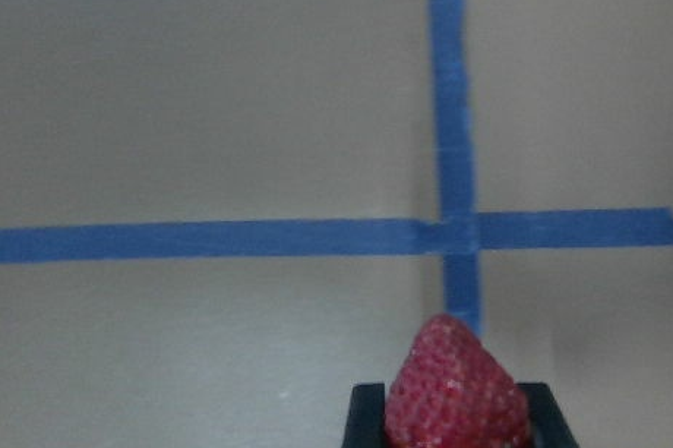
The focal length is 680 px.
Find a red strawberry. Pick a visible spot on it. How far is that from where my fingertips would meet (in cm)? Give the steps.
Where the fingertips would meet: pixel (450, 426), depth ~ 16.0 cm
Red strawberry: pixel (457, 417), depth ~ 13.0 cm
Ahead = object depth - fingertip depth = 13.0 - 16.0 = -3.0 cm
Right of the fingertips ~ -0.1 cm
Down from the fingertips ~ -1.3 cm
Total distance = sqrt(ahead**2 + right**2 + down**2) = sqrt((-3.0)**2 + (-0.1)**2 + (-1.3)**2) = 3.3 cm
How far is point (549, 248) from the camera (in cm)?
17.6
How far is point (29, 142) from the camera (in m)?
0.188
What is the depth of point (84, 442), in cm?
19.6
